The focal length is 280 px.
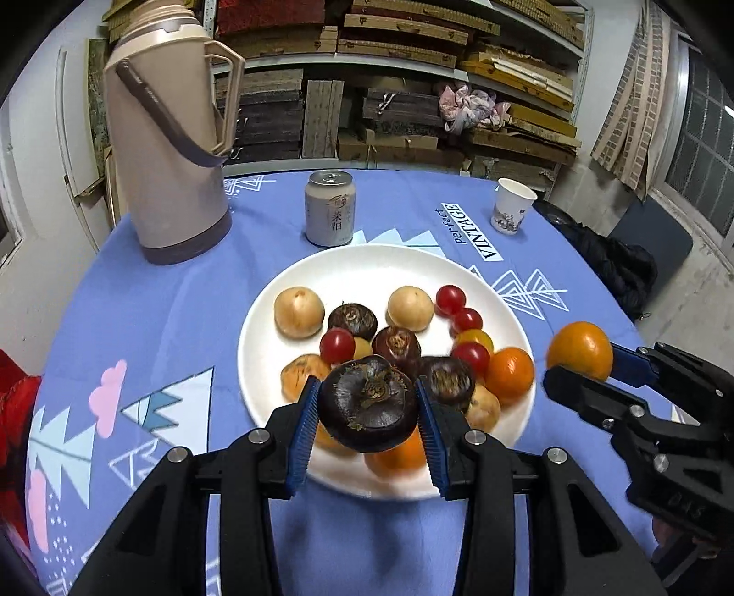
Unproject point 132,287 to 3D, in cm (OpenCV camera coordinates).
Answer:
(-32.0, -3.3, 28.3)

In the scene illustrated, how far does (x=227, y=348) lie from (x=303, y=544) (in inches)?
7.33

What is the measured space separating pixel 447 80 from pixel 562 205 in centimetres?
102.9

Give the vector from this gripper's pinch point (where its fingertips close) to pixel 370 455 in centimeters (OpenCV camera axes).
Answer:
(0.2, 6.9, 5.6)

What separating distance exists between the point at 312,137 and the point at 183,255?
42.18 inches

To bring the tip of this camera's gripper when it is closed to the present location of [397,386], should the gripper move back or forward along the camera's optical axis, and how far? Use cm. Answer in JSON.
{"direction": "back", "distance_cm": 2.3}

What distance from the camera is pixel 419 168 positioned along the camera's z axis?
123.6 centimetres

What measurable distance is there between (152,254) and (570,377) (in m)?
0.462

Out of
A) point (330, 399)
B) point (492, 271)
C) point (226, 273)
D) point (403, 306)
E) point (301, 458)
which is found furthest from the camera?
point (492, 271)

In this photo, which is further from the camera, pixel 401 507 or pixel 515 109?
pixel 515 109

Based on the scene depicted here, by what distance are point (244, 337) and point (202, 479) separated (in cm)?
16.2

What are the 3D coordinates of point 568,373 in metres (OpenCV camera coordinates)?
(0.086, 0.026, 0.097)

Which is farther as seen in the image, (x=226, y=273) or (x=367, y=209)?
(x=367, y=209)

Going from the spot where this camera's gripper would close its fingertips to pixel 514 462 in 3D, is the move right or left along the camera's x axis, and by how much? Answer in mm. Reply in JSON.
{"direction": "right", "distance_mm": 44}

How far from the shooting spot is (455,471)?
67 mm

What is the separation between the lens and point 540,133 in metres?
1.017

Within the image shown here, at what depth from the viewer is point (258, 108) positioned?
3.066ft

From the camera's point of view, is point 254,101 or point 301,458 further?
point 254,101

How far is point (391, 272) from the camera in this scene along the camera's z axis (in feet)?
1.030

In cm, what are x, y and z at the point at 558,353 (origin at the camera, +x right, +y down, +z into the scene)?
(8.8, 1.9, 10.9)

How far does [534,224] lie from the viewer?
485mm

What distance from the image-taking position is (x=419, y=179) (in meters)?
0.553

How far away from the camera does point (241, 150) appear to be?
3.482 ft

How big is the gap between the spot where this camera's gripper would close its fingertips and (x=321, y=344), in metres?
0.079

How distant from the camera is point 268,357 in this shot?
22.6cm

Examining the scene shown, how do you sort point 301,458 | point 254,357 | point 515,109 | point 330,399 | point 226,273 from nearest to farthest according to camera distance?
point 301,458 < point 330,399 < point 254,357 < point 226,273 < point 515,109

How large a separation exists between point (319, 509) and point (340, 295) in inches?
8.02
